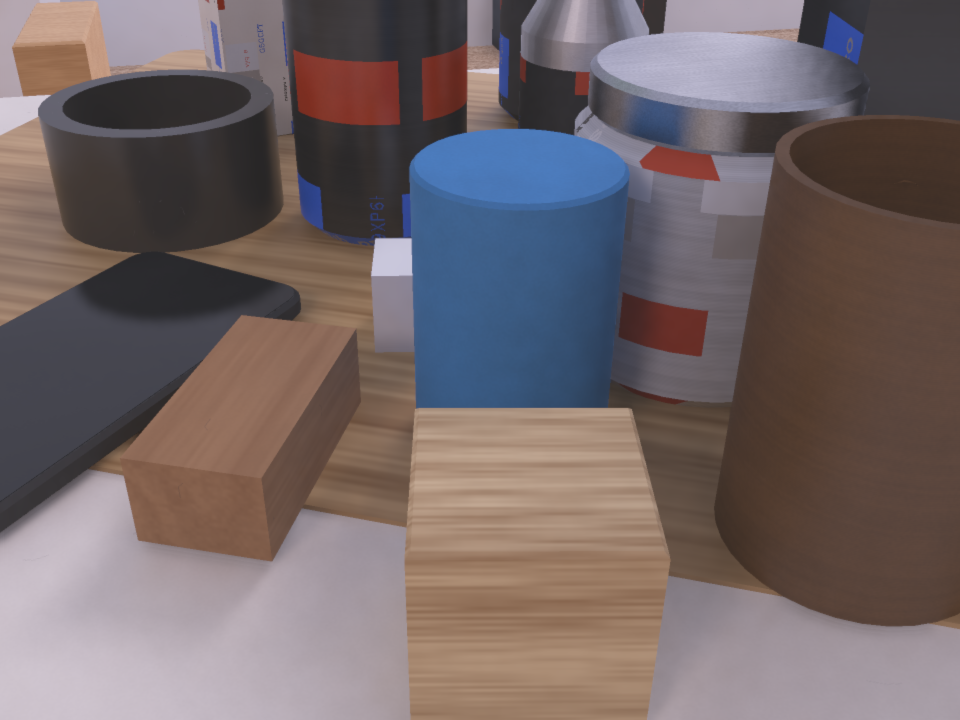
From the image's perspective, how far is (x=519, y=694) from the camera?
0.667 feet

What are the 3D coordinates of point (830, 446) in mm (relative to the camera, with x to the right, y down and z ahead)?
(76, 19, 216)

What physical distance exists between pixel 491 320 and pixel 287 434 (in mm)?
59

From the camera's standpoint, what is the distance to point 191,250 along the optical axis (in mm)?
404

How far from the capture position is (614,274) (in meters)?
0.258

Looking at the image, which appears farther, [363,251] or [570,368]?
[363,251]

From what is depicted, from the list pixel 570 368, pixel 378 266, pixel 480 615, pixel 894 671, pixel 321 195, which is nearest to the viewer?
pixel 480 615

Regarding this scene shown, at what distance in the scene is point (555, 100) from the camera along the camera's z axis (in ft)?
1.321

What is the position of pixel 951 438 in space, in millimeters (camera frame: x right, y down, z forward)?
(97, 16, 205)

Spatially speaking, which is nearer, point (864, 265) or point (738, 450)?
point (864, 265)

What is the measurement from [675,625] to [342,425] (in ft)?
0.374

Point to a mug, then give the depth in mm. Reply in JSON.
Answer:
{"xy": [853, 376], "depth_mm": 206}

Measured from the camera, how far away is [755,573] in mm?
246

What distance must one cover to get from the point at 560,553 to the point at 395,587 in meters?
0.073

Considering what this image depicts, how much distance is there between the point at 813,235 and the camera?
0.202m

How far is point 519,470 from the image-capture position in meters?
0.205

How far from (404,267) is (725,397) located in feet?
0.363

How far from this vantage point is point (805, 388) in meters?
0.215
